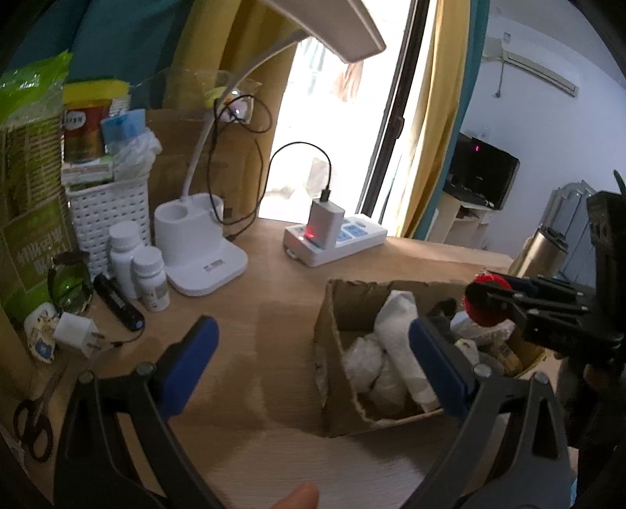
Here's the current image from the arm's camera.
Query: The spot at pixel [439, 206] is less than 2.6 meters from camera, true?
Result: Yes
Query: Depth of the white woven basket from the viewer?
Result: ~0.175 meters
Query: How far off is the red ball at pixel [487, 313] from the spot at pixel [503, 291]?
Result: ~0.024 meters
